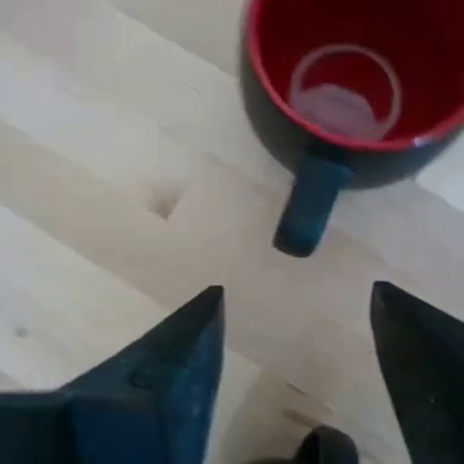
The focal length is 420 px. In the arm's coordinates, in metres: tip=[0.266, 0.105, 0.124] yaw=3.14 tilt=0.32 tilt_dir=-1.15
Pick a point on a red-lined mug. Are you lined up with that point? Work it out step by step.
Red-lined mug: at (370, 72)
Going straight down, the gripper lands at: (310, 248)
Offset right in the picture ≈ 0.031 m
Offset up in the picture ≈ 0.097 m
Picture right, in the arm's axes = (cos(yaw), sin(yaw)) = (cos(3.14), sin(3.14)) = (-1.000, 0.002)
Picture up, in the arm's axes = (-sin(yaw), cos(yaw)) = (-0.002, -1.000)
Move = offset right × picture right + offset up × picture up = 0.031 × (-1.000, 0.002) + 0.097 × (-0.002, -1.000) = (-0.031, -0.097) m
New position = tip + move = (0.266, 0.105) + (-0.031, -0.097) = (0.235, 0.008) m
Distance to move = √((-0.031)² + (-0.097)²) = 0.102 m
Lined up (within 0.02 m)? 0.102 ≥ 0.02, so no
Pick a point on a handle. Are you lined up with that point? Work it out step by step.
Handle: at (321, 175)
Going straight down, the gripper lands at: (310, 248)
Offset right in the picture ≈ 0.005 m
Offset up in the picture ≈ 0.036 m
Picture right, in the arm's axes = (cos(yaw), sin(yaw)) = (cos(3.14), sin(3.14)) = (-1.000, 0.002)
Picture up, in the arm's axes = (-sin(yaw), cos(yaw)) = (-0.002, -1.000)
Move = offset right × picture right + offset up × picture up = 0.005 × (-1.000, 0.002) + 0.036 × (-0.002, -1.000) = (-0.005, -0.036) m
New position = tip + move = (0.266, 0.105) + (-0.005, -0.036) = (0.261, 0.069) m
Distance to move = √((-0.005)² + (-0.036)²) = 0.036 m
Lined up (within 0.02 m)? 0.036 ≥ 0.02, so no
